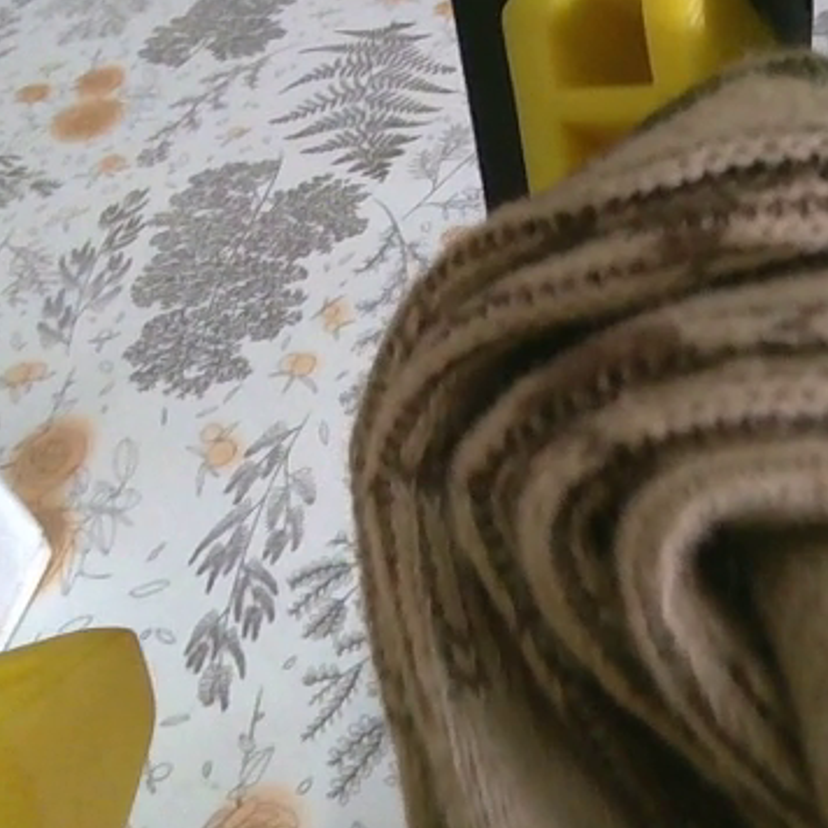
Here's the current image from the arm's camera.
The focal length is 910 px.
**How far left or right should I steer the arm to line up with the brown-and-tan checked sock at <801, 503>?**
1.3 centimeters right

